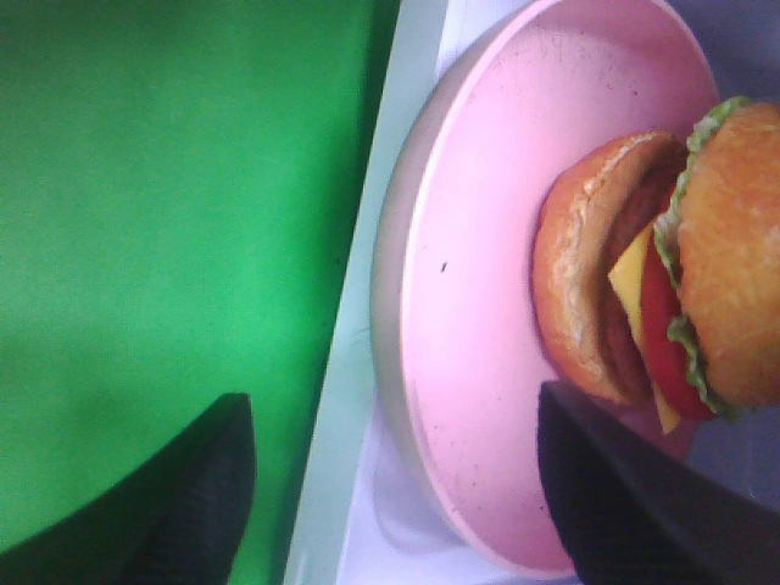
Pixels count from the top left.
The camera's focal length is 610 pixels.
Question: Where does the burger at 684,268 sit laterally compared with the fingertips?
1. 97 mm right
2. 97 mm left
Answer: 1. 97 mm right

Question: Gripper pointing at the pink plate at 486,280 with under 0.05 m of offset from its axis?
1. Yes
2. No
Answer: 1. Yes

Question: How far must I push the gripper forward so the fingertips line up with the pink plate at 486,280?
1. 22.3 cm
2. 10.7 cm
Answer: 2. 10.7 cm

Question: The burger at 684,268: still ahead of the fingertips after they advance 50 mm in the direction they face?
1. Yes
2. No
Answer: 1. Yes

